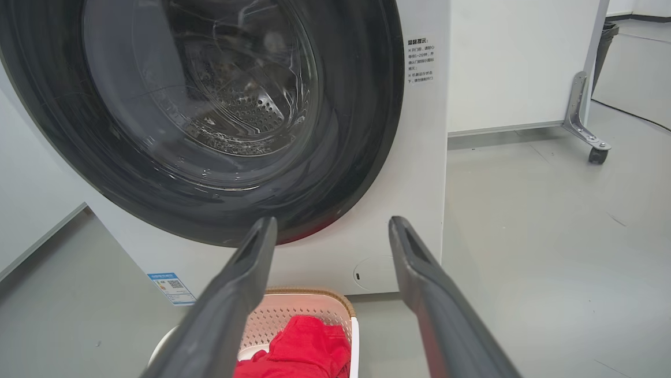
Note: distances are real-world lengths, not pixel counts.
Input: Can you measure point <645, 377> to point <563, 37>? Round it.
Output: 90 centimetres
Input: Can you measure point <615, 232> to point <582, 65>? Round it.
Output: 57 centimetres
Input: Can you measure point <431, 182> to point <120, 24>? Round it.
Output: 46 centimetres
